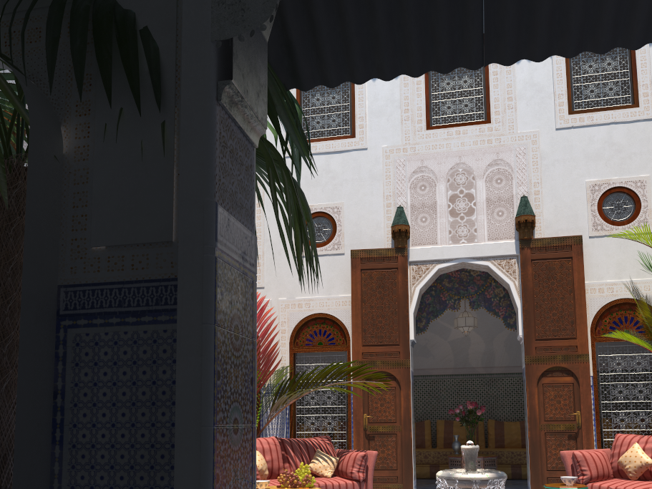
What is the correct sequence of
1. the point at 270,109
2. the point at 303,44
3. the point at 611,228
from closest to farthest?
1. the point at 270,109
2. the point at 303,44
3. the point at 611,228

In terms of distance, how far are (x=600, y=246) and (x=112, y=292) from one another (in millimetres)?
5300

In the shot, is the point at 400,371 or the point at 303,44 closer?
the point at 303,44

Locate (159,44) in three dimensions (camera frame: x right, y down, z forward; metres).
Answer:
(-0.49, -0.58, 1.98)

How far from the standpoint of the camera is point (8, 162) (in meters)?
2.45

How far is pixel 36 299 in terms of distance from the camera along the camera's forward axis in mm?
1755

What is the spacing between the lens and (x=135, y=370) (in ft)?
5.67

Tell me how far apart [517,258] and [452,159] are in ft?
4.00

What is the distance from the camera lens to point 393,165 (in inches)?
264

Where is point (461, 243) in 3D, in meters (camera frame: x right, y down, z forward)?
(1.35, -0.01, 6.31)

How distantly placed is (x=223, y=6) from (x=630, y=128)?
5646 millimetres

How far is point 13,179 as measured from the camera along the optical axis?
2.45m

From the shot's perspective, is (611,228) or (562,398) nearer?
(562,398)

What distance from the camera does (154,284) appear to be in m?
1.79

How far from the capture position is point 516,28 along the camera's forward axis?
241cm

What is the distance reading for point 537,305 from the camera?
5925mm

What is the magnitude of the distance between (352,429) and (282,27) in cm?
441

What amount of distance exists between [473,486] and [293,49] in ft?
7.78

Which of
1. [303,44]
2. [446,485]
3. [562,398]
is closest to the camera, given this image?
[303,44]

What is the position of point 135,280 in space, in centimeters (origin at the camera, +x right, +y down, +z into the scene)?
(-54, 10, 180)

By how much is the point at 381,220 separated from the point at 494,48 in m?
4.11

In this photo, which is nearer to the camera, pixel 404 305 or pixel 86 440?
pixel 86 440

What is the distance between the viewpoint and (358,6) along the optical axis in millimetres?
2441
